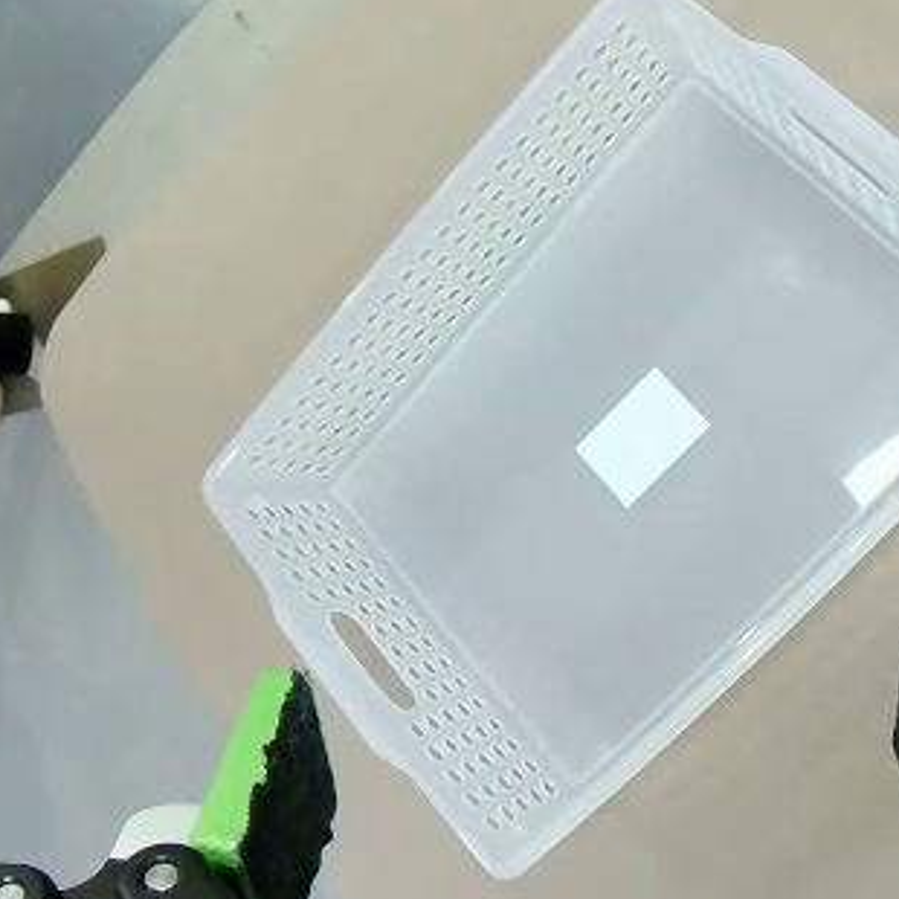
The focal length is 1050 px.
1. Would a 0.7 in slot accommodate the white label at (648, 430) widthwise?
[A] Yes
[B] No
[B] No
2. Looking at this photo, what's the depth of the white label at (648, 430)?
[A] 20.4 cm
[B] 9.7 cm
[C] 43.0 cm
[C] 43.0 cm
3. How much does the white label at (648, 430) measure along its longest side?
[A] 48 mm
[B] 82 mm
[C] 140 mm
[A] 48 mm
